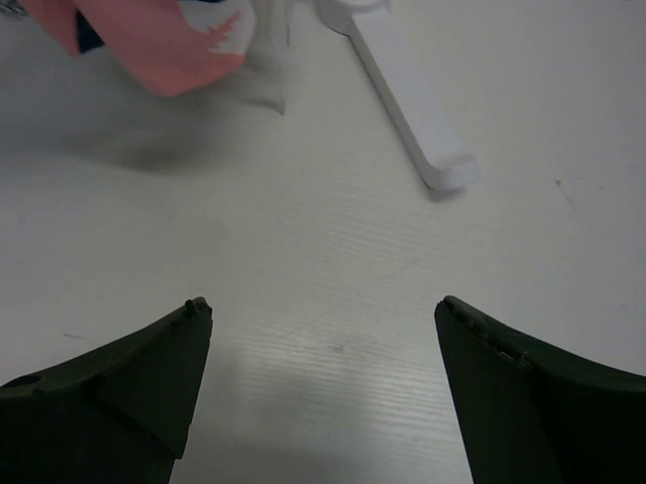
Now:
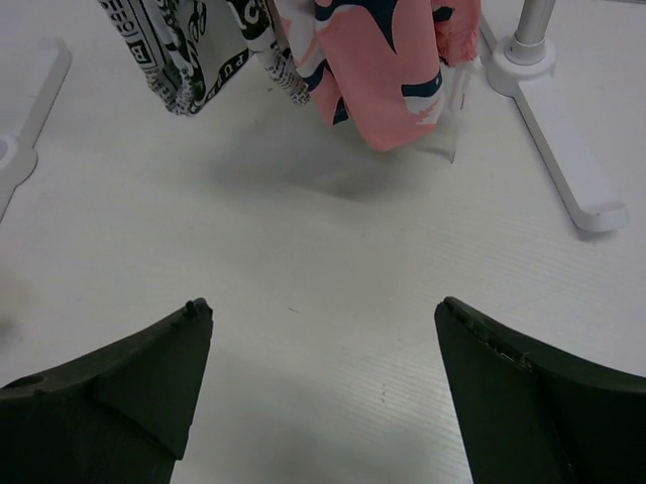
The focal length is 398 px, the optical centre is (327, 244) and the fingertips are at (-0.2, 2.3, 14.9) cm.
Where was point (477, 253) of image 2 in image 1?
[321, 227]
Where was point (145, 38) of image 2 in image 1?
out of view
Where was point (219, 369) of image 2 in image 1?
out of view
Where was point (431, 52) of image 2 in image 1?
out of view
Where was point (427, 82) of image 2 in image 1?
out of view
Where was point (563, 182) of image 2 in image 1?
[410, 134]
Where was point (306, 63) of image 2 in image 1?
out of view
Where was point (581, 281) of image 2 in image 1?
[437, 248]
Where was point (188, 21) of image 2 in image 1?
out of view
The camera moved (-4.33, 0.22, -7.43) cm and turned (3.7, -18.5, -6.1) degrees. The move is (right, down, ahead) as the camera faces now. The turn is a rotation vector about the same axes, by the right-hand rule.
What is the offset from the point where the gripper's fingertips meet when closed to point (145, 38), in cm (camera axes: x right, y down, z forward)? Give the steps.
Same point in image 1: out of view, so can't triangulate
Depth ≈ 21.1 cm
Right of the camera ≈ -9.8 cm
Down from the camera ≈ -11.1 cm
Offset = (right, down, depth) − fingertips = (-9.8, -11.1, 21.1) − (-0.2, 2.3, 14.9) = (-9.6, -13.4, 6.2) cm
Between the fingers? no
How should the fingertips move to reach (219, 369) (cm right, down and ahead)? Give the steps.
Same point in image 1: out of view, so can't triangulate
Depth ≈ 31.0 cm
Right of the camera = (x − centre x) × depth ÷ focal length = (219 − 327) × 31.0 ÷ 398 = -8.4 cm
Down from the camera = (y − centre y) × depth ÷ focal length = (369 − 244) × 31.0 ÷ 398 = 9.7 cm
Offset = (right, down, depth) − fingertips = (-8.4, 9.7, 31.0) − (-0.2, 2.3, 14.9) = (-8.2, 7.4, 16.1) cm
Between the fingers? no
